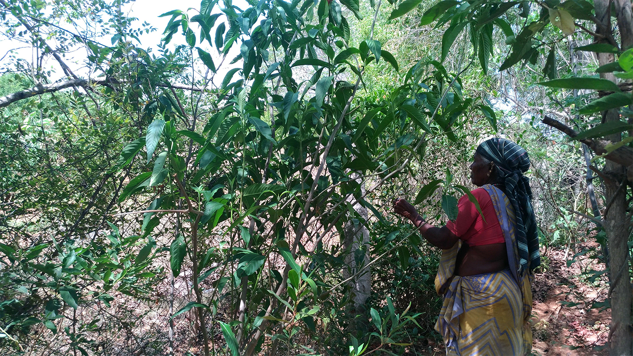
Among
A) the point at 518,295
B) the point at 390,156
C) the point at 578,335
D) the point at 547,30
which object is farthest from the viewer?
the point at 547,30

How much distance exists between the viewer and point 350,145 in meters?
1.68

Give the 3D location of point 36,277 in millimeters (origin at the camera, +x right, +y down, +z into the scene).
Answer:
(-1061, 377, 1499)

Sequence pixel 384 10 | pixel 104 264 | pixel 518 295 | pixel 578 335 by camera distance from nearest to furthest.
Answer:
pixel 104 264, pixel 518 295, pixel 578 335, pixel 384 10

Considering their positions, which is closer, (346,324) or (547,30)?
(346,324)

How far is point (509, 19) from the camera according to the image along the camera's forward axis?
4273mm

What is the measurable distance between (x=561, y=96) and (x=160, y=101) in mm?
4482

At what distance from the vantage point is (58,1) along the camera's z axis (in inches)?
92.3

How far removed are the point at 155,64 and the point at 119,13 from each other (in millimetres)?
377

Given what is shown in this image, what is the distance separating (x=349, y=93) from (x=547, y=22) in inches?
29.8

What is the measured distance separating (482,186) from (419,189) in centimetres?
165

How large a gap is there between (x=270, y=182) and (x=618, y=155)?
4.68 ft

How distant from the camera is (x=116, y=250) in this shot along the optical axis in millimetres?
1534

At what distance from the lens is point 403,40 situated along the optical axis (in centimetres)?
541

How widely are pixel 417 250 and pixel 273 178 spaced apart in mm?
885

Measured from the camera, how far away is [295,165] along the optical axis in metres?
1.81

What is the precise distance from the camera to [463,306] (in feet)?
6.86

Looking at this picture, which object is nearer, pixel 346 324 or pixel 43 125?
pixel 43 125

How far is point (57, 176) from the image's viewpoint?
2.19 m

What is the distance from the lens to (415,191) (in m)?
3.90

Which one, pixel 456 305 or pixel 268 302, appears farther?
pixel 456 305

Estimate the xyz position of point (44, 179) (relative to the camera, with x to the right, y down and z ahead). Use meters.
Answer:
(-1.41, 0.01, 2.06)

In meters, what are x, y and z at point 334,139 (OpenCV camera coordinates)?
(0.08, -0.17, 1.75)
